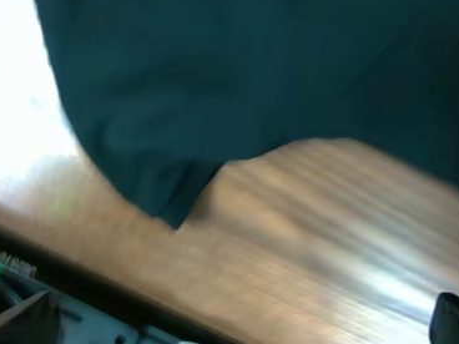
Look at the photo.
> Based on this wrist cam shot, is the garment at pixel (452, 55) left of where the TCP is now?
No.
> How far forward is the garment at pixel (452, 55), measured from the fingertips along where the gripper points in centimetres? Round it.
10
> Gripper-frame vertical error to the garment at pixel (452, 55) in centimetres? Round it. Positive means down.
-4
